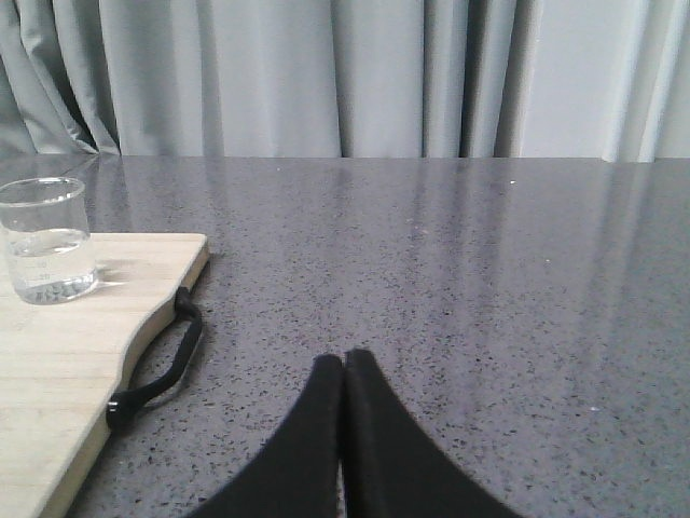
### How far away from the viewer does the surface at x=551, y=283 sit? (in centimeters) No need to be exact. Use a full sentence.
The surface at x=551, y=283 appears at a camera distance of 37 cm.

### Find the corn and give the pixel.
I can't tell, because I don't see any corn.

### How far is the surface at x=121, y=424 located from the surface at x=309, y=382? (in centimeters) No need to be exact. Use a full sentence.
Between the surface at x=121, y=424 and the surface at x=309, y=382, the distance is 17 cm.

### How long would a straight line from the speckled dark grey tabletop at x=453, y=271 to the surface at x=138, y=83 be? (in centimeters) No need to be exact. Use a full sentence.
The estimated distance from the surface at x=138, y=83 to the speckled dark grey tabletop at x=453, y=271 is 50 cm.

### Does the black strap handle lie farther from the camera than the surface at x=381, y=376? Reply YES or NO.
YES

